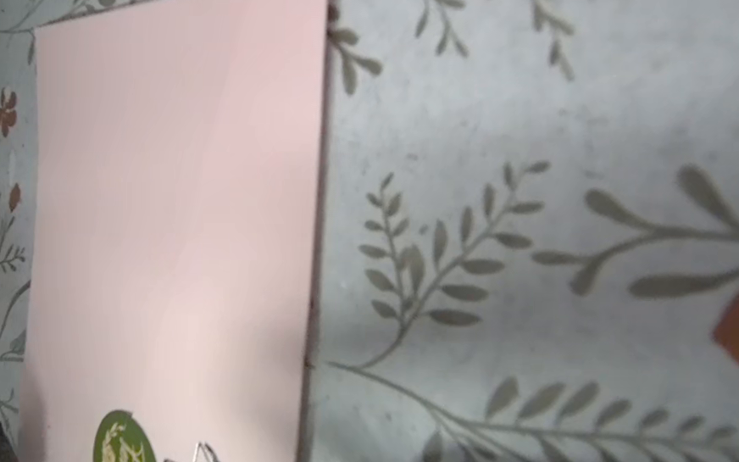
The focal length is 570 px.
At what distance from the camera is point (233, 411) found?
4.82 inches

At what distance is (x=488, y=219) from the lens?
0.095 meters

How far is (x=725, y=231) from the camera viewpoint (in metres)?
0.081

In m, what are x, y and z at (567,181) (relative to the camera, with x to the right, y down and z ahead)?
(0.027, -0.007, 0.090)

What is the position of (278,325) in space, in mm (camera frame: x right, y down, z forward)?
(-19, 18, 116)

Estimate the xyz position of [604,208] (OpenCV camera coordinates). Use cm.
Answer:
(3.1, -0.3, 8.8)

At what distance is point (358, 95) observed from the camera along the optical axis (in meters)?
0.107

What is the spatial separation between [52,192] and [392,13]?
120mm

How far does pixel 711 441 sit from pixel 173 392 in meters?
0.103

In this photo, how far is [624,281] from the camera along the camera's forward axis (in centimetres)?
8.7

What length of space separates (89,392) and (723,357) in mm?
143

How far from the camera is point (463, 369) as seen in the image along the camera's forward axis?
0.320 feet

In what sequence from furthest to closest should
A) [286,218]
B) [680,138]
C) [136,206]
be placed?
1. [136,206]
2. [286,218]
3. [680,138]

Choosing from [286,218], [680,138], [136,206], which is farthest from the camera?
[136,206]

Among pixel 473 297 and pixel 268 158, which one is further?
pixel 268 158

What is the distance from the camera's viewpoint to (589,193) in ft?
0.291

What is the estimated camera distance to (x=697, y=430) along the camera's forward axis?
0.083 meters

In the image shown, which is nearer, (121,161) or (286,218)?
(286,218)

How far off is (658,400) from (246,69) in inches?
3.55

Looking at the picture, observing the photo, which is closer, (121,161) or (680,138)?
(680,138)

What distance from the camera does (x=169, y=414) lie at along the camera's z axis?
0.133 m

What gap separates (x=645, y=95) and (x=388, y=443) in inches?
2.53
